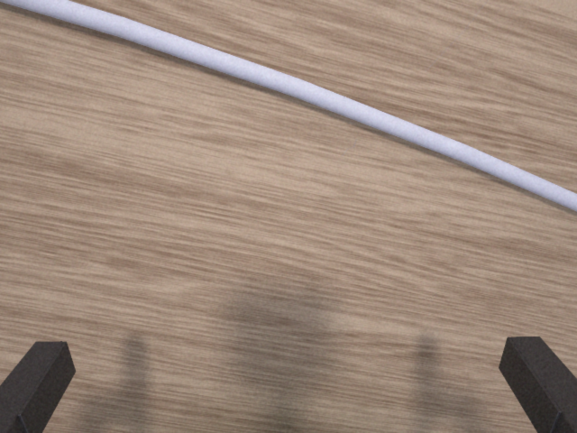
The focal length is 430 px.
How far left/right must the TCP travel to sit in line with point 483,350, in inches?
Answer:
right: 3.7 in
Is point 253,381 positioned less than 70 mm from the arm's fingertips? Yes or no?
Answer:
no
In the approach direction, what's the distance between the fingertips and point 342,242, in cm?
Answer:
6.8 cm
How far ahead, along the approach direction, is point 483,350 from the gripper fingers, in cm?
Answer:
7.0 cm
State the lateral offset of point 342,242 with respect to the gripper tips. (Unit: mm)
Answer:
right: 24 mm
